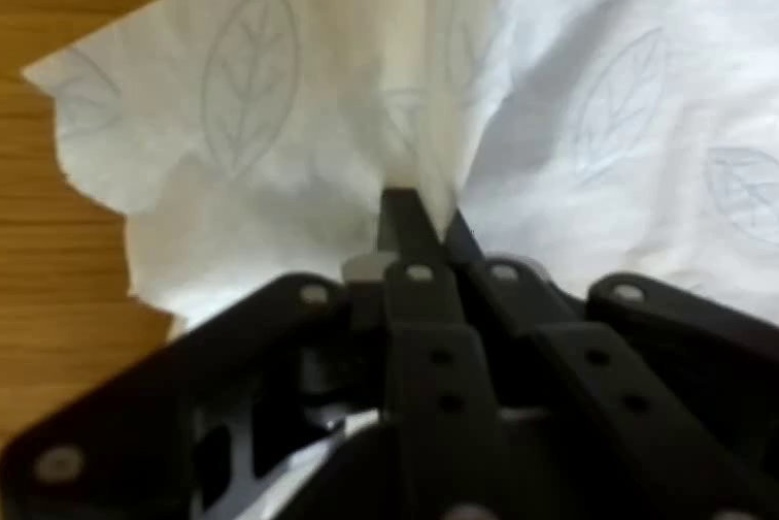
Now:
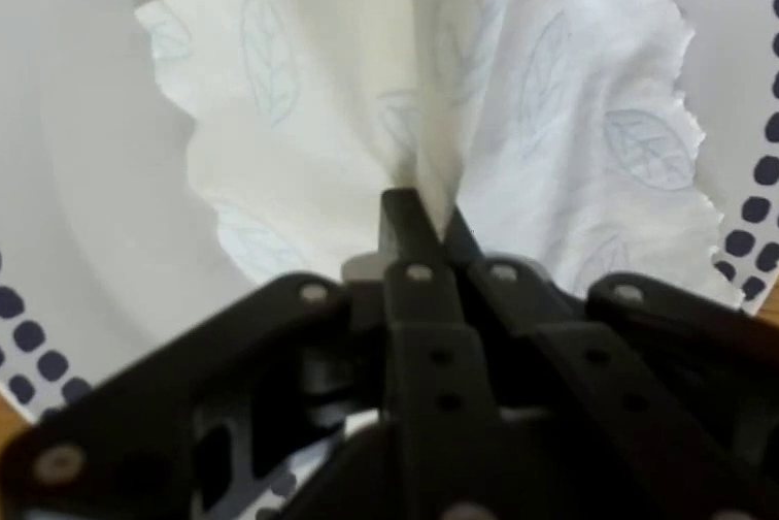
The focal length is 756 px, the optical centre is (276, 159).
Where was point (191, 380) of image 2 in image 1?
on the gripper
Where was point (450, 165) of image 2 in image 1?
moved
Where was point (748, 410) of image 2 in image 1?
on the gripper
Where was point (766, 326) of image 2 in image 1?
on the gripper
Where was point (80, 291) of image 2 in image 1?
out of view
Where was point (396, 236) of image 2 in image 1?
on the gripper
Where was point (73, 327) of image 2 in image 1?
out of view
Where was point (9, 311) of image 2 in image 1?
out of view
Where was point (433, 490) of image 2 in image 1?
on the gripper
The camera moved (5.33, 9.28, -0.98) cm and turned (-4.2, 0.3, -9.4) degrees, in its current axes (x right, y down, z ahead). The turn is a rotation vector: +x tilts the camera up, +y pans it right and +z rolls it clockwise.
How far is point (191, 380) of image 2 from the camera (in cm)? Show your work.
In image 1: it moves with the camera, so can't triangulate
Depth by eye ~ 9.9 cm
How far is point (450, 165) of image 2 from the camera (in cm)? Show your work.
In image 1: it moved, so can't triangulate
Depth by eye ~ 15.0 cm
